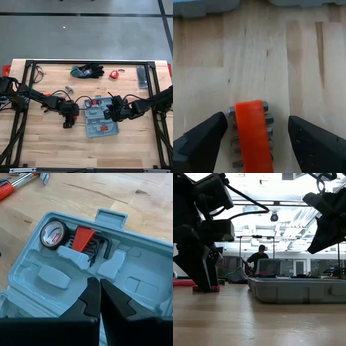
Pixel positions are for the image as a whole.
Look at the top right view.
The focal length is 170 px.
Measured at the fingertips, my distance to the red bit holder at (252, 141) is 1.9 centimetres.
